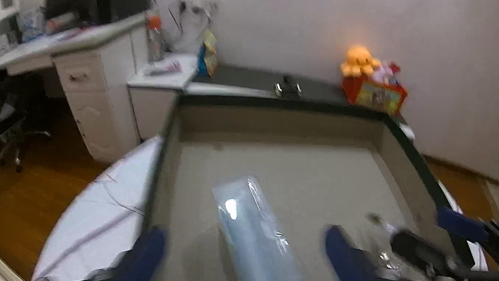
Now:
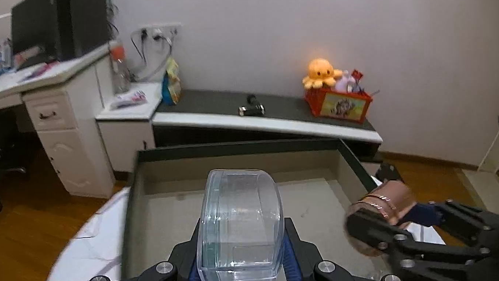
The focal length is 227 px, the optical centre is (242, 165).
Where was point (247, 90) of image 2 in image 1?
[283, 70]
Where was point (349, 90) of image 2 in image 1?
[386, 81]
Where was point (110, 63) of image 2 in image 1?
[147, 31]
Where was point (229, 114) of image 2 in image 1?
[265, 90]
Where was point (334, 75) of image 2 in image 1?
[372, 63]
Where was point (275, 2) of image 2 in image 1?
out of view
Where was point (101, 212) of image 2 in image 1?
[127, 156]
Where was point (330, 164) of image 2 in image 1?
[373, 136]
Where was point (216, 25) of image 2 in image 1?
[257, 3]
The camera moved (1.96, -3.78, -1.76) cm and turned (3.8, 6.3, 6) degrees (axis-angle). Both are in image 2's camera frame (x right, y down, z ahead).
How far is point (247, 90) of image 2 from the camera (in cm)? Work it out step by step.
Match in image 1: (283, 70)
Lens distortion: too large to triangulate
Depth by eye ~ 126.6 cm
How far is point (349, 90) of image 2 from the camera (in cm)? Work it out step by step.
Match in image 1: (386, 81)
Lens distortion: too large to triangulate
Depth by eye ~ 113.6 cm
